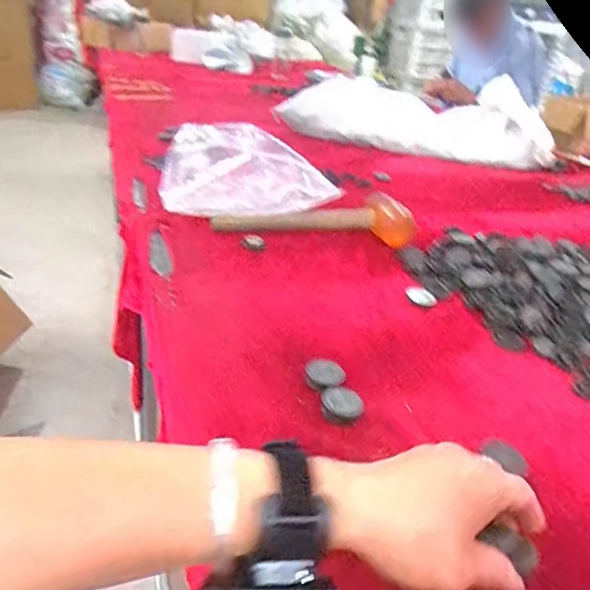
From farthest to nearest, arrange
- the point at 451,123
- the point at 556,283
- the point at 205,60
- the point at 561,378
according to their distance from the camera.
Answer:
the point at 205,60 > the point at 451,123 > the point at 556,283 > the point at 561,378

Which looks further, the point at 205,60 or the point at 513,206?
the point at 205,60

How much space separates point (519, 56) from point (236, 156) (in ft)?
6.130

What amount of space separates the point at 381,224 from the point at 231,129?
0.312 metres

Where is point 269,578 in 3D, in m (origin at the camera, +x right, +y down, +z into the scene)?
(-0.012, 0.138, 0.253)

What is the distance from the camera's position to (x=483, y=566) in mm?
259

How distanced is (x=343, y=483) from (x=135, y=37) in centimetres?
254.0

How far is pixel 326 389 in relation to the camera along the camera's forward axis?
1.466 feet

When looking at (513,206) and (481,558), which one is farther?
(513,206)

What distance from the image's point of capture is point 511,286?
0.655 meters

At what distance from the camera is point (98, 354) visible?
1.785m

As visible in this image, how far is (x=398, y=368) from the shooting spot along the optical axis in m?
0.539

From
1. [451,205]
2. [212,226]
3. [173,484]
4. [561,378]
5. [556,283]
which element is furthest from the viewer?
[451,205]

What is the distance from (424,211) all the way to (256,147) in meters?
0.355

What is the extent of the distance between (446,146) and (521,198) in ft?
1.311

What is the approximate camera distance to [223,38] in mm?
2197

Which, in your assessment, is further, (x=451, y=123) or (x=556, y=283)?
(x=451, y=123)

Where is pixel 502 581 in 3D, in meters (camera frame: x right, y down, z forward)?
(0.108, 0.149, 0.270)

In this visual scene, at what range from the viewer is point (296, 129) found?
1.338 m

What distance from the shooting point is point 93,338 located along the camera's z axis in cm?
177.4

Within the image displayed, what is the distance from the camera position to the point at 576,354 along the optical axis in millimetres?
553

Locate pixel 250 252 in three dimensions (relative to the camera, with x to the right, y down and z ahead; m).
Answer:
(-0.065, -0.062, 0.759)

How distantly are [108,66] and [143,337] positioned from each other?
203.3 cm
